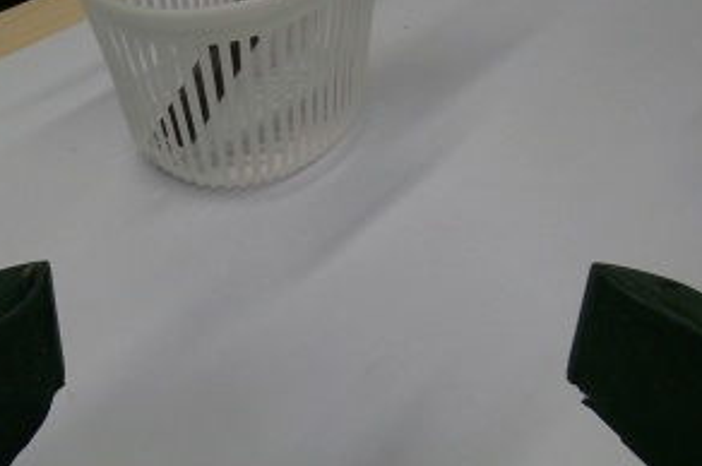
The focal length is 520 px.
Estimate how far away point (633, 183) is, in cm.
24.7
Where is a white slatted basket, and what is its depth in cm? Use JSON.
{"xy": [239, 70], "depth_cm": 19.8}
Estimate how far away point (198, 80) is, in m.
0.202
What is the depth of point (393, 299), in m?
0.213
